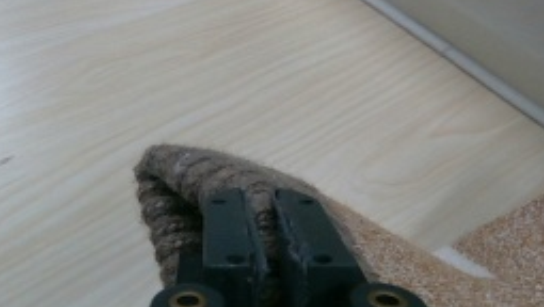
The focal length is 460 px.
> Depth estimate for the spot at pixel x=69, y=148, please.
27.8 centimeters
> Under 60 centimeters from the camera, the spot at pixel x=54, y=163? Reply YES or NO.
YES
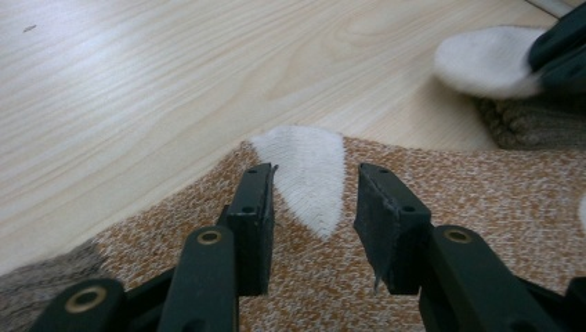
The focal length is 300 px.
> Depth estimate for the spot at pixel x=523, y=154, please.
16.6 centimeters
> Under 4 centimeters from the camera, the spot at pixel x=400, y=246? Reply YES or NO.
NO
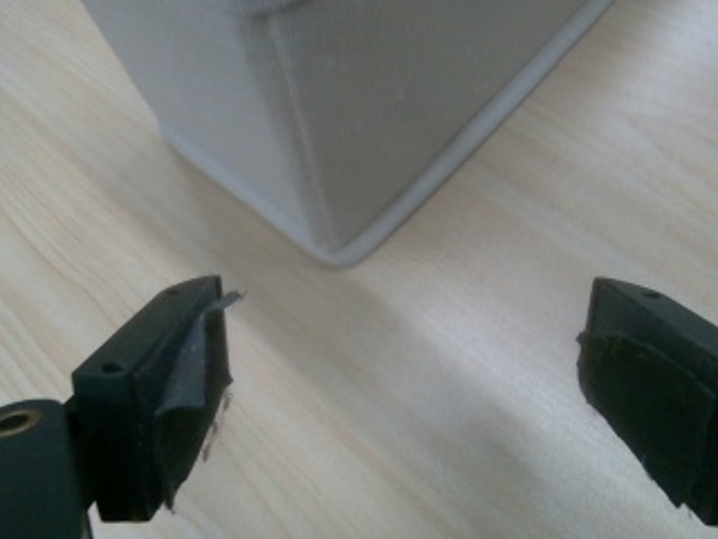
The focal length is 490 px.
> Depth estimate for the spot at pixel x=321, y=198, please.
13.1 centimeters
> Under 9 centimeters from the camera, the spot at pixel x=223, y=243? Reply YES or NO.
NO
